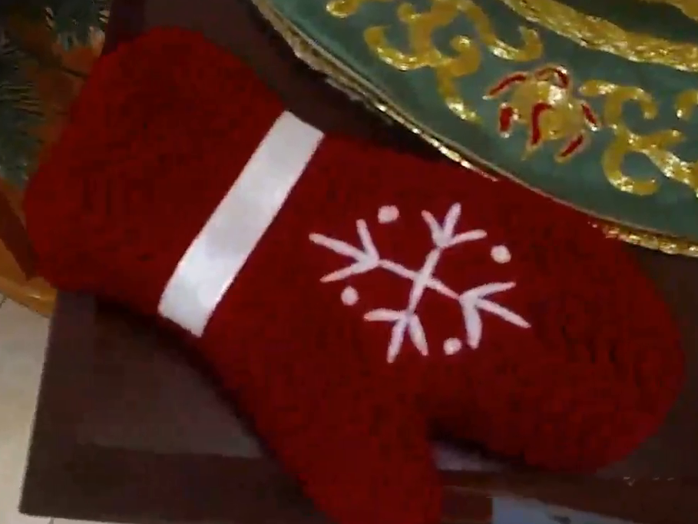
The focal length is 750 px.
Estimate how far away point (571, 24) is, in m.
0.18
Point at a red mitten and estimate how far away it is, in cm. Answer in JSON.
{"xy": [372, 294], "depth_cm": 13.4}
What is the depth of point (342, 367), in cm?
13.1
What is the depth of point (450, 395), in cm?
13.0
